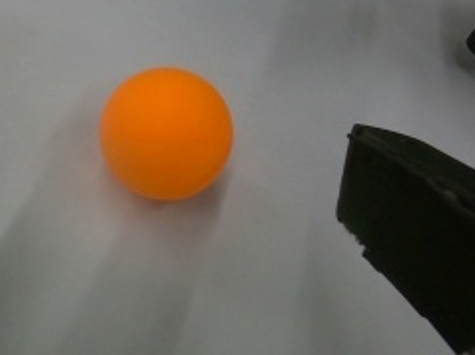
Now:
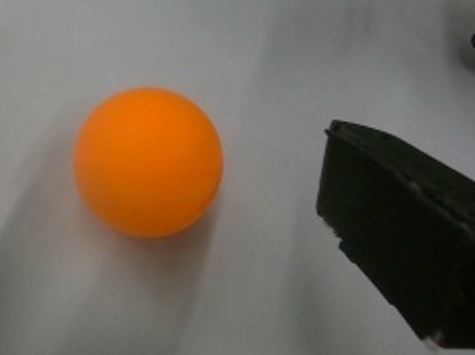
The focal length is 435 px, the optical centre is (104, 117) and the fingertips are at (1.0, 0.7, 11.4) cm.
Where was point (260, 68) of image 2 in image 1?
[268, 64]
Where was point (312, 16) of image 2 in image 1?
[317, 19]
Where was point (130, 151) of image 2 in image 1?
[151, 120]
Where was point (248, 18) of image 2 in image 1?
[257, 19]
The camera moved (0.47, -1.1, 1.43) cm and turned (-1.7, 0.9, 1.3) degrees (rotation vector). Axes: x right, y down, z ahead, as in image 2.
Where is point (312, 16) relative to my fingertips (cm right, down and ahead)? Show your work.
In image 1: (317, 19)
Lens distortion: small
Without the rotation = (317, 19) rotated by (1.7, -0.9, -1.3) degrees = (308, 1)
Disparity in y = 1 - 16 = -15 px
Pixels from centre = 1 - 117 = -116 px
Depth = (focal length · move down - pixels from centre · move ahead) / disparity = (435 · (-1.1) - (-116) · 1.43) / (-15) = (-478.5 - (-165.88)) / (-15) = -312.62 / (-15) = 20.8 cm
Right of the camera = (x - centre x) · depth / focal length = (312 - 104) · 20.8 / 435 = 9.9 cm
Down from the camera = (y - centre y) · depth / focal length = (16 - 117) · 20.8 / 435 = -4.8 cm
Offset = (right, down, depth) - fingertips = (9.9, -4.8, 20.8) - (1.0, 0.7, 11.4) = (8.9, -5.5, 9.4) cm
Between the fingers? no
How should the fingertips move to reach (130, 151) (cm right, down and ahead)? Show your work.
In image 1: (151, 120)
Lens distortion: small
Without the rotation = (151, 120) rotated by (1.7, -0.9, -1.3) degrees = (144, 106)
Disparity in y = 106 - 151 = -45 px
Pixels from centre = 106 - 117 = -11 px
Depth = (focal length · move down - pixels from centre · move ahead) / disparity = (435 · (-1.1) - (-11) · 1.43) / (-45) = (-478.5 - (-15.73)) / (-45) = -462.77 / (-45) = 10.3 cm
Right of the camera = (x - centre x) · depth / focal length = (130 - 104) · 10.3 / 435 = 0.6 cm
Down from the camera = (y - centre y) · depth / focal length = (151 - 117) · 10.3 / 435 = 0.8 cm
Offset = (right, down, depth) - fingertips = (0.6, 0.8, 10.3) - (1.0, 0.7, 11.4) = (-0.4, 0.1, -1.1) cm
Between the fingers? yes
